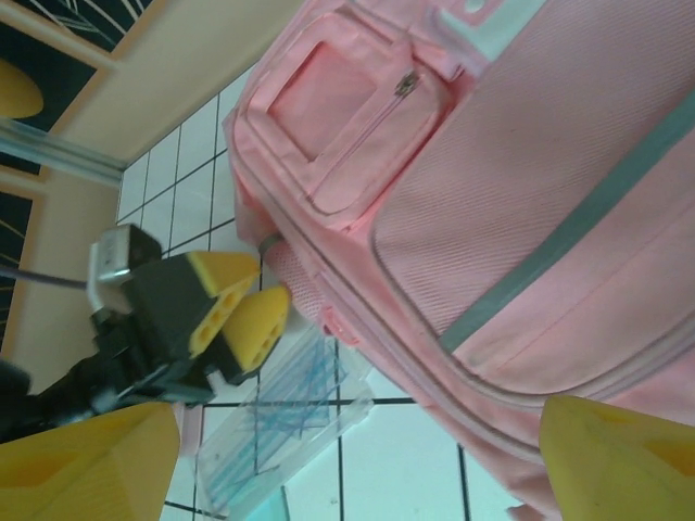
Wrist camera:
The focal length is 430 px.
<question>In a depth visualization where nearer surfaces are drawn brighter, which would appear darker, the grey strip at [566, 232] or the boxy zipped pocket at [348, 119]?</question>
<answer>the boxy zipped pocket</answer>
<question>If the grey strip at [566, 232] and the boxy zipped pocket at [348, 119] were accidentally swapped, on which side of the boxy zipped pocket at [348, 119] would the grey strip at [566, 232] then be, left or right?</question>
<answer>left</answer>
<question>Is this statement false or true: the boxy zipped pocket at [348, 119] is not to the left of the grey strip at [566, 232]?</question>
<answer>false</answer>
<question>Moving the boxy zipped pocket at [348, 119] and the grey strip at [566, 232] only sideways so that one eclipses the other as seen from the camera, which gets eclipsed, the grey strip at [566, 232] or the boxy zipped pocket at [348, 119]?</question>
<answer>the boxy zipped pocket</answer>
